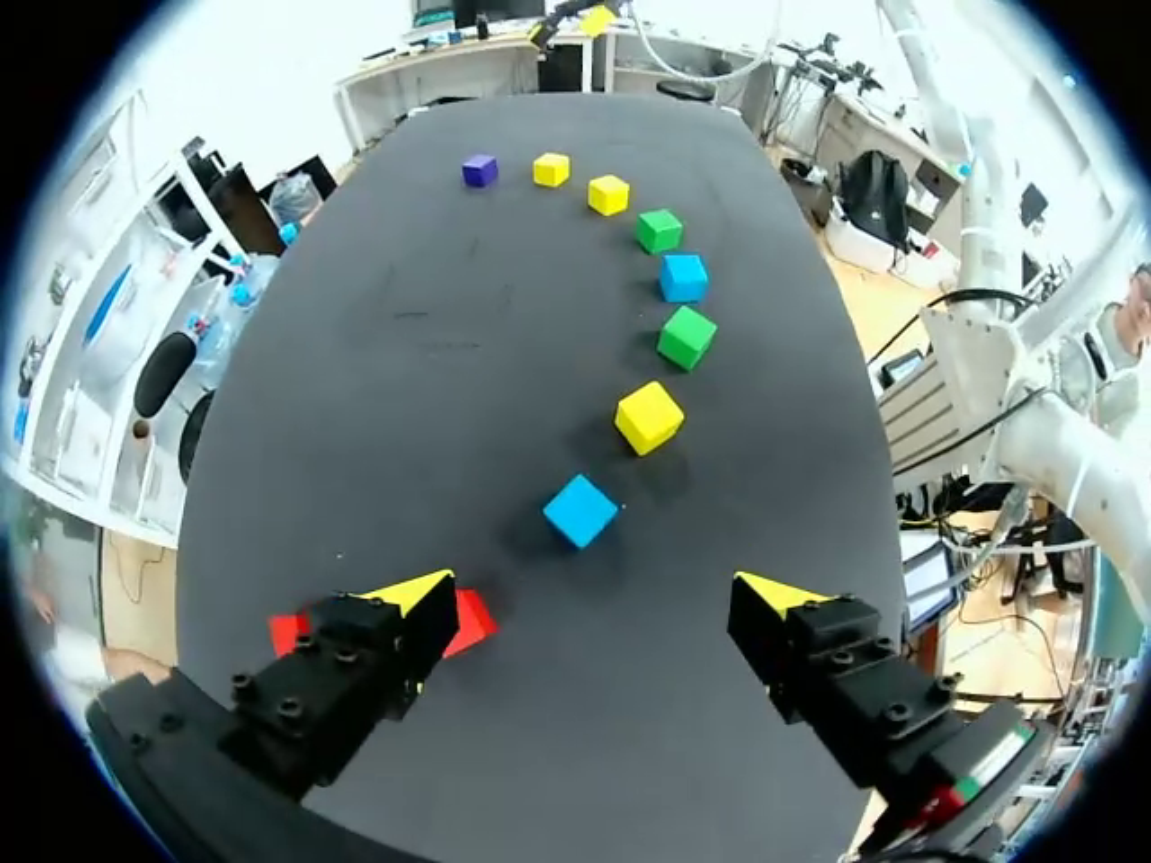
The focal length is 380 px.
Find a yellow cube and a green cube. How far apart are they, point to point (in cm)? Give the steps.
Yellow cube: at (648, 419), depth ≈ 22.6 cm
Green cube: at (686, 337), depth ≈ 25.0 cm
Offset across the image ≈ 6.7 cm
Depth offset = 25.0 - 22.6 = 2.4 cm
Distance = √(offset across the image² + depth offset²) = √(6.7² + 2.4²) = 7.1 cm
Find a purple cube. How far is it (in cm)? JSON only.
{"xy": [477, 171], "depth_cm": 34.6}
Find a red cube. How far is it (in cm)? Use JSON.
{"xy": [470, 621], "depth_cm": 18.1}
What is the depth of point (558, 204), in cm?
35.2
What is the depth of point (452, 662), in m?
0.196
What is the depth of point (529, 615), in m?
0.210
